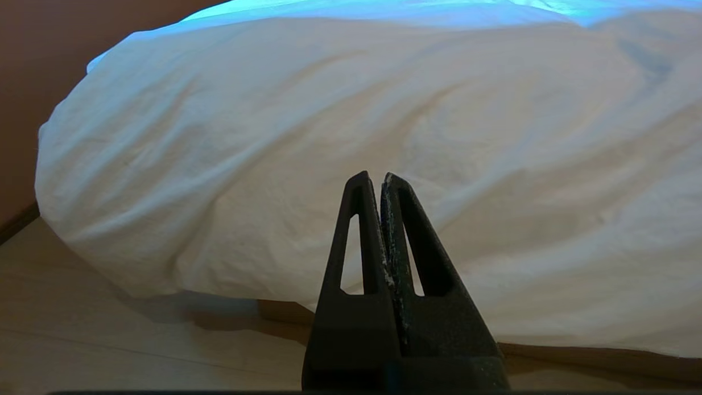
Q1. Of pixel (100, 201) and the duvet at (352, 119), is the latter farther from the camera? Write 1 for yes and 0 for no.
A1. 0

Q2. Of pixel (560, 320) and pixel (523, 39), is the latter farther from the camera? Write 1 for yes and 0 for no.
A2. 1

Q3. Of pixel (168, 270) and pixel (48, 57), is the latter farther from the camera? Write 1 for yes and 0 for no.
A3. 1

